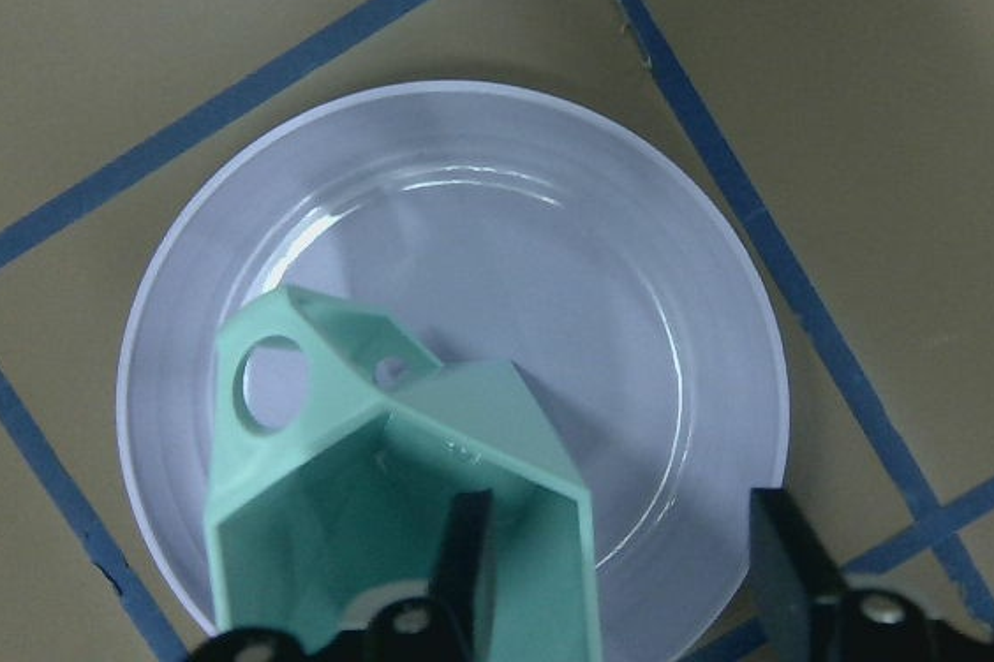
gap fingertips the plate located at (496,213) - 125 mm.
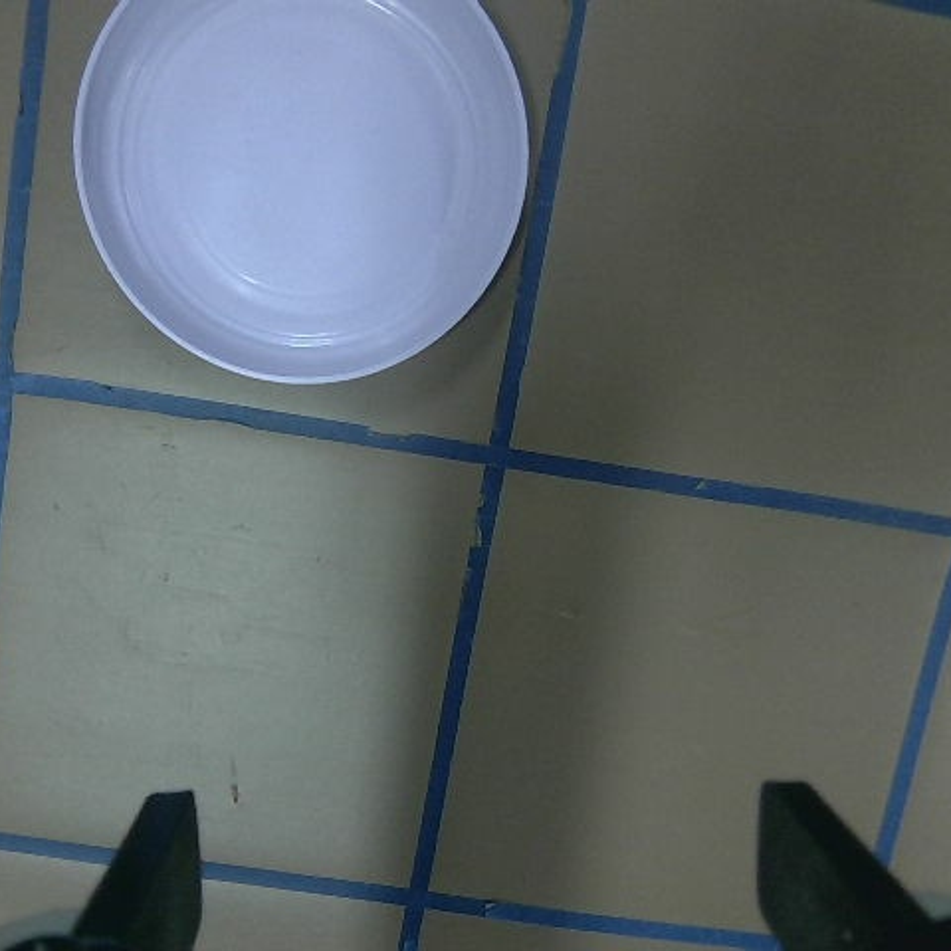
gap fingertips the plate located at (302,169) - 343 mm.
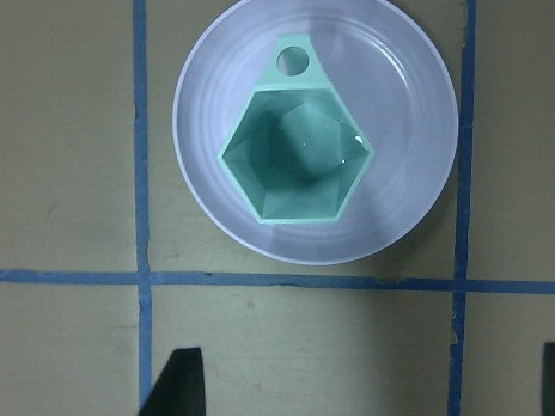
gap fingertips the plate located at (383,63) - 279 mm.
